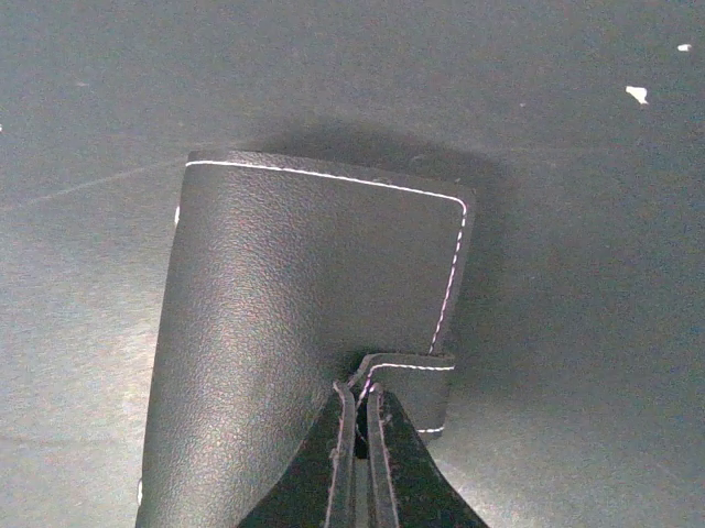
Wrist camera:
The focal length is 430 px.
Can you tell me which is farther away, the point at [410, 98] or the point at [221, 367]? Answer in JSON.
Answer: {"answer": "point at [410, 98]"}
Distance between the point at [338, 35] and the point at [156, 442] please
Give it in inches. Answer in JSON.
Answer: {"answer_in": 5.0}
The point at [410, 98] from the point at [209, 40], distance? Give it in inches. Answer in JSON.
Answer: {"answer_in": 2.7}
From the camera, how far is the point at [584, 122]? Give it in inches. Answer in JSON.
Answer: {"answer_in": 5.0}
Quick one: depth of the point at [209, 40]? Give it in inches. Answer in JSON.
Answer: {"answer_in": 5.5}
